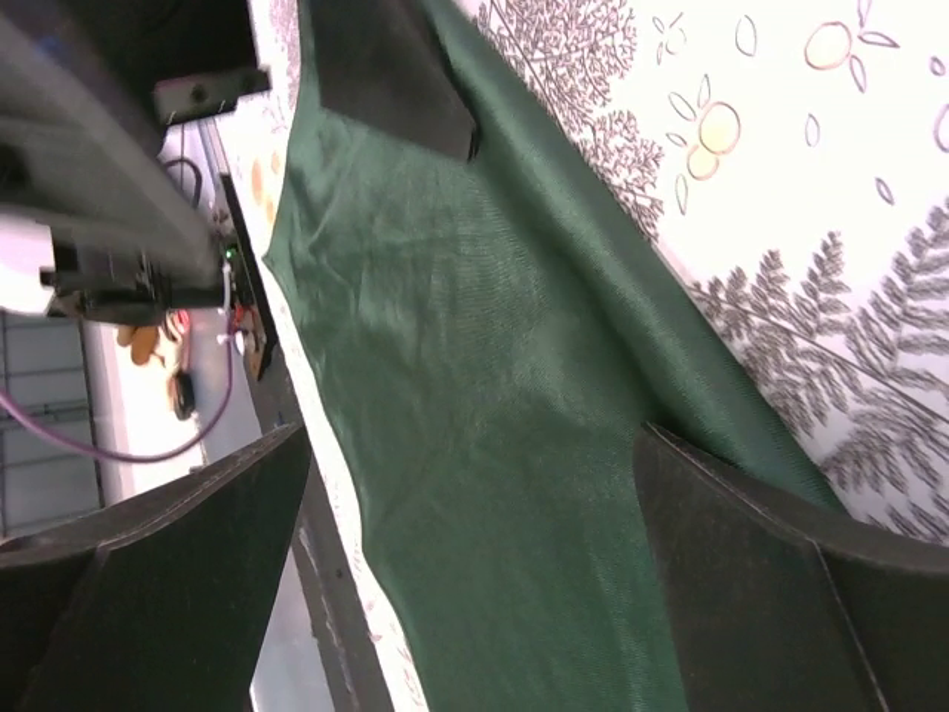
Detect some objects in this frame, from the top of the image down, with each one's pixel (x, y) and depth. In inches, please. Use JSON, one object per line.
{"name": "white patterned tablecloth", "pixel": [788, 163], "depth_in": 4.5}
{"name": "dark green cloth", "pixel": [488, 341], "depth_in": 8.1}

